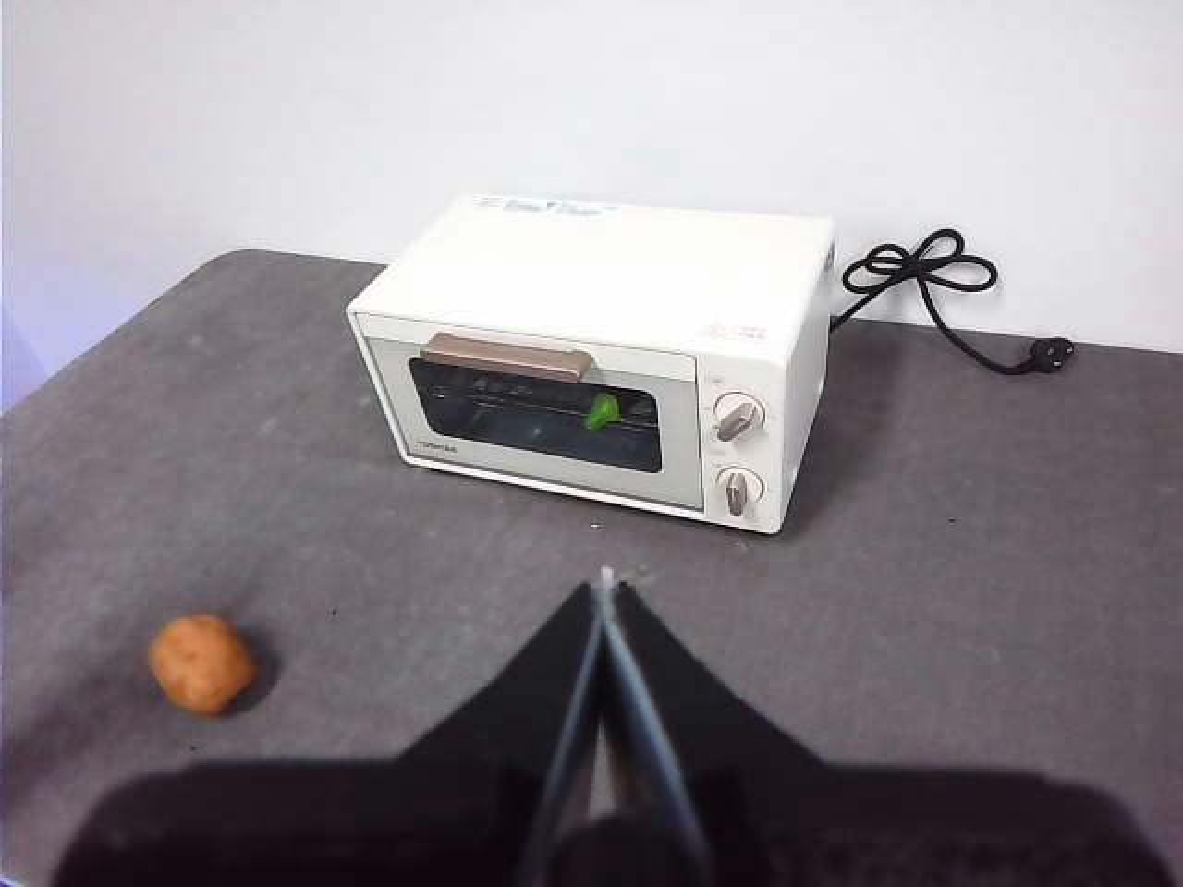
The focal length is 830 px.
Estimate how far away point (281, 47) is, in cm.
98.6
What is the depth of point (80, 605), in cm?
72.6
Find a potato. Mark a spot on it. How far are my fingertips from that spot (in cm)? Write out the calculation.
Where the fingertips would meet: pixel (605, 601), depth ≈ 13.4 cm
Potato: pixel (204, 664), depth ≈ 60.5 cm
Ahead = object depth - fingertip depth = 60.5 - 13.4 = 47.1 cm
Right of the fingertips ≈ -29.0 cm
Down from the fingertips ≈ 13.6 cm
Total distance = sqrt(ahead^2 + right^2 + down^2) = sqrt(47.1^2 + (-29.0)^2 + 13.6^2) = 57.0 cm
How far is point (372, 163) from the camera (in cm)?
105.3
